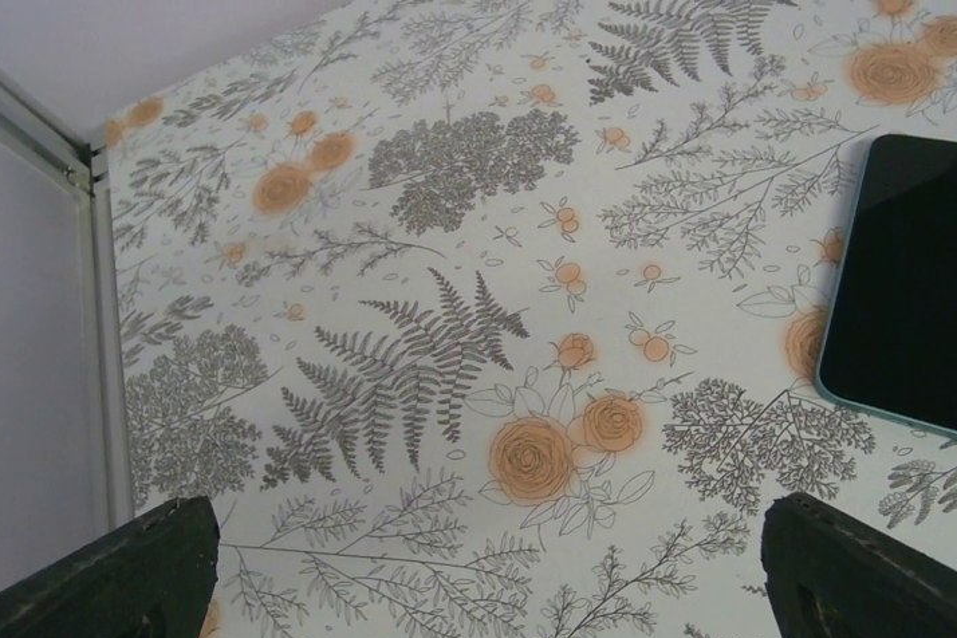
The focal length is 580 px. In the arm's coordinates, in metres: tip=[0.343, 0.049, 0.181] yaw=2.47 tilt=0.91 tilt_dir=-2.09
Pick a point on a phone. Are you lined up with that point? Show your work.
Phone: pixel (918, 361)
Spot straight below the gripper: (571, 577)
Error right in the image ≈ 0.155 m
Error up in the image ≈ 0.081 m
Image right, in the arm's axes = (cos(yaw), sin(yaw)) = (cos(2.47), sin(2.47)) = (-0.783, 0.622)
Image up, in the arm's axes = (-sin(yaw), cos(yaw)) = (-0.622, -0.783)
Move = error right * image right + error up * image up = 0.155 * (-0.783, 0.622) + 0.081 * (-0.622, -0.783) = (-0.172, 0.033) m
Target = tip + move = (0.343, 0.049) + (-0.172, 0.033) = (0.171, 0.082) m
Length of the move = sqrt((-0.172)^2 + 0.033^2) = 0.175 m
Lined up (within 0.02 m)? 0.175 >= 0.02, so no
